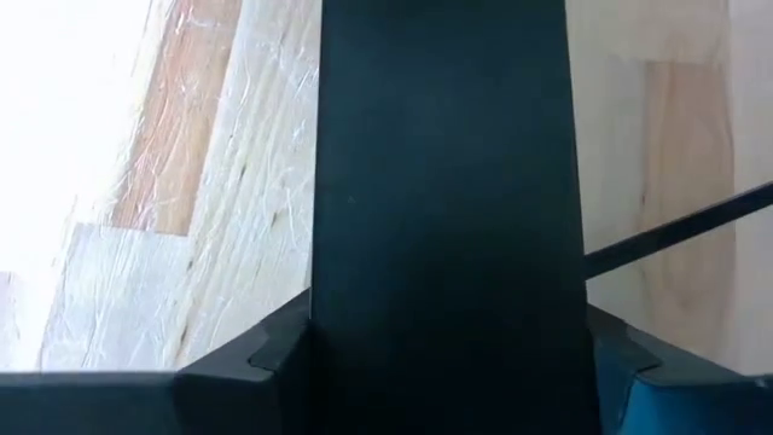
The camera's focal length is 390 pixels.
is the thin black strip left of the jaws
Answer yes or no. No
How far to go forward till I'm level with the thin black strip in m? 0.019 m
